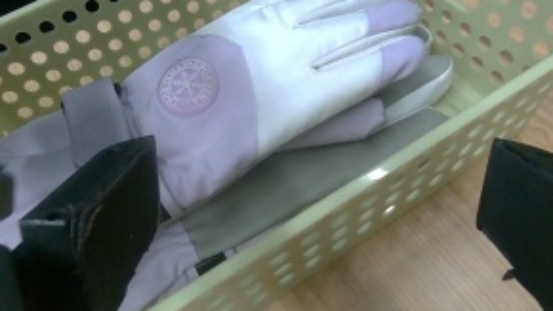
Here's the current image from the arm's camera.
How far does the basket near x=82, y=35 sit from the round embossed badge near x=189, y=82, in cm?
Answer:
11 centimetres
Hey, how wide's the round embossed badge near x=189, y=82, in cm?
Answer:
3 centimetres
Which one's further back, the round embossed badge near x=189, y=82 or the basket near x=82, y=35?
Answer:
the basket
